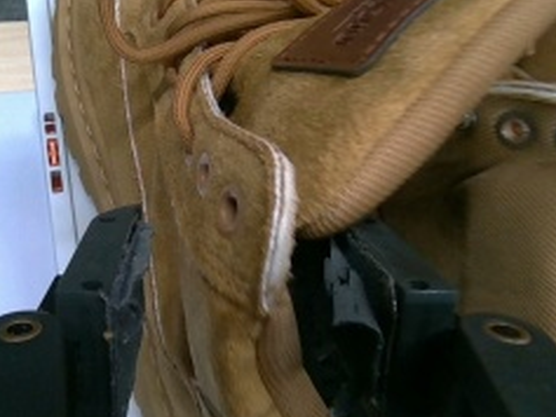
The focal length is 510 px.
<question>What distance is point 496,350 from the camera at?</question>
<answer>That's 72 millimeters.</answer>
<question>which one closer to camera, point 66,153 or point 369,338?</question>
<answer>Point 369,338, it seems.</answer>
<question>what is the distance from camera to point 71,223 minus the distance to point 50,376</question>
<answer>Roughly 147 millimeters farther from the camera.</answer>
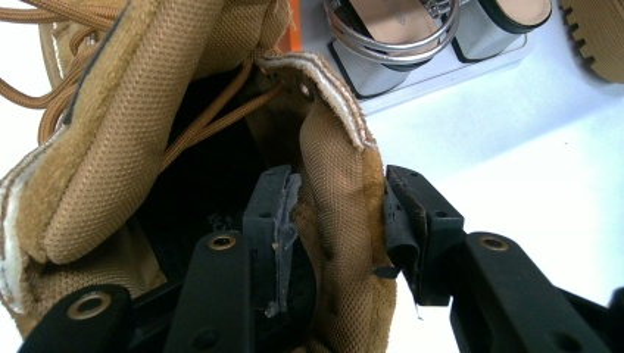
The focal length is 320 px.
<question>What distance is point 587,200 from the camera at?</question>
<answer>That's 300 millimeters.</answer>
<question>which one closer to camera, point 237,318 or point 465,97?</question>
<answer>Point 237,318, it seems.</answer>
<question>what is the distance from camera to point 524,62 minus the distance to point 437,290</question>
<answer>Roughly 224 millimeters farther from the camera.</answer>
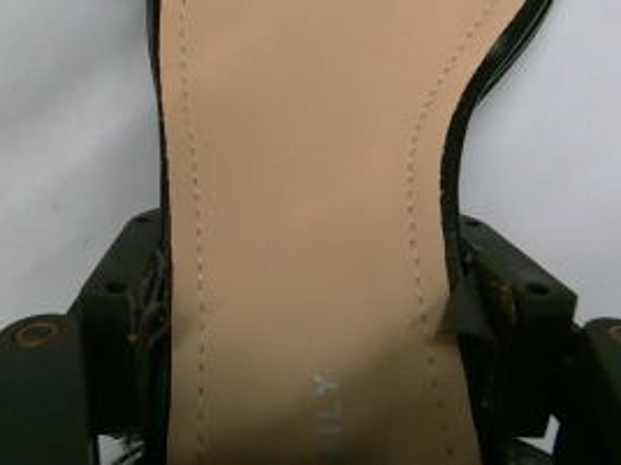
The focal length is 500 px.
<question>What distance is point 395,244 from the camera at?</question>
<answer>That's 79 millimeters.</answer>
